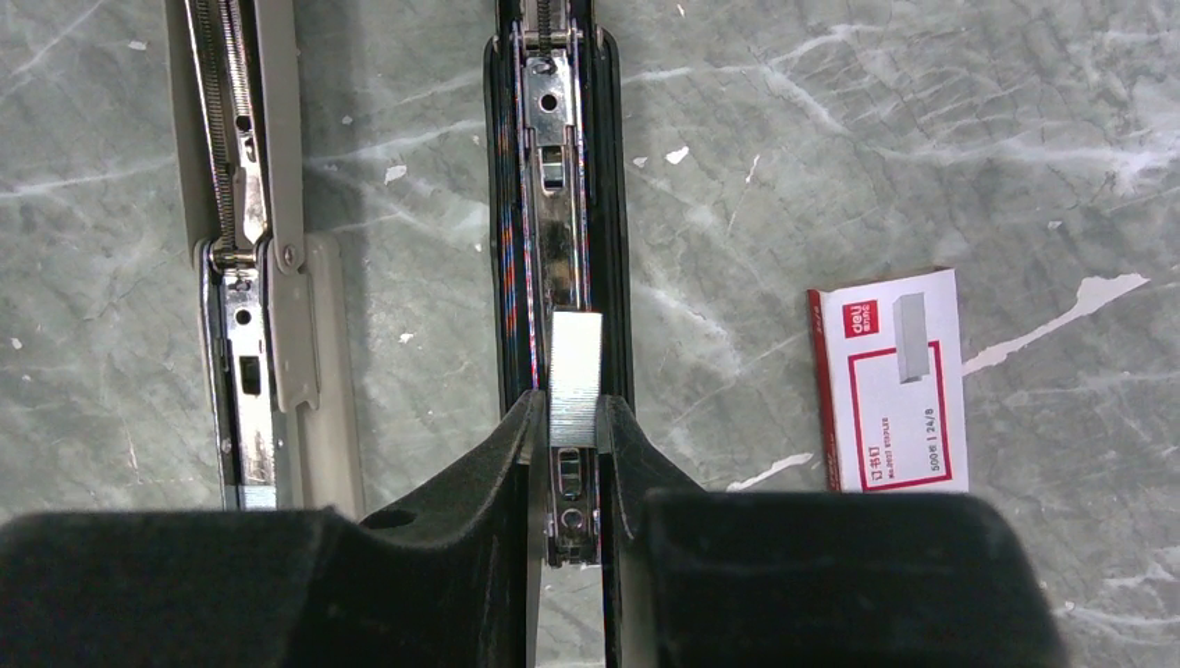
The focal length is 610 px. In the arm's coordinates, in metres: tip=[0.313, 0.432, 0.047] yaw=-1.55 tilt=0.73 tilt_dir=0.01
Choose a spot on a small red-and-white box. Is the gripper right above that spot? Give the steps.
Small red-and-white box: at (882, 323)
Spot straight below the gripper: (577, 407)
Gap right in the image ≈ 0.086 m
Gap up in the image ≈ 0.016 m
Image right, in the arm's axes = (cos(yaw), sin(yaw)) = (cos(-1.55), sin(-1.55)) = (0.021, -1.000)
Image up, in the arm's axes = (-sin(yaw), cos(yaw)) = (1.000, 0.021)
Move = gap right × image right + gap up × image up = 0.086 × (0.021, -1.000) + 0.016 × (1.000, 0.021) = (0.018, -0.086) m
Goal = tip + move = (0.313, 0.432) + (0.018, -0.086) = (0.331, 0.346) m
Length of the move = √(0.018² + (-0.086)²) = 0.088 m
Lined up (within 0.02 m)? 0.088 ≥ 0.02, so no
